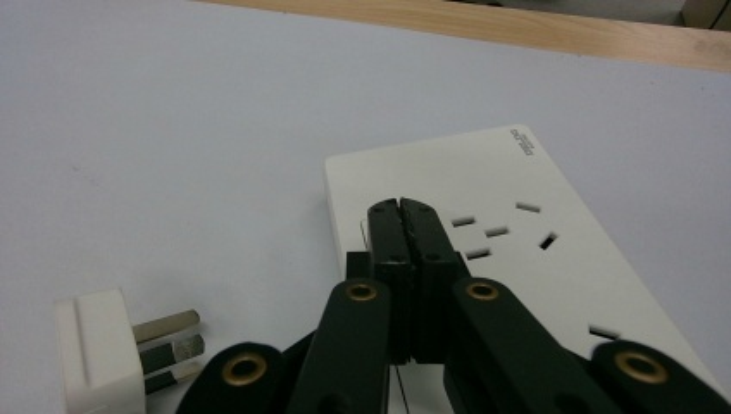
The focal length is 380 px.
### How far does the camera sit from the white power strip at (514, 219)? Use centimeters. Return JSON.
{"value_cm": 12.3}

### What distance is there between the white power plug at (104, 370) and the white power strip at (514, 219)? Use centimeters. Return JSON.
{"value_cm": 12.2}

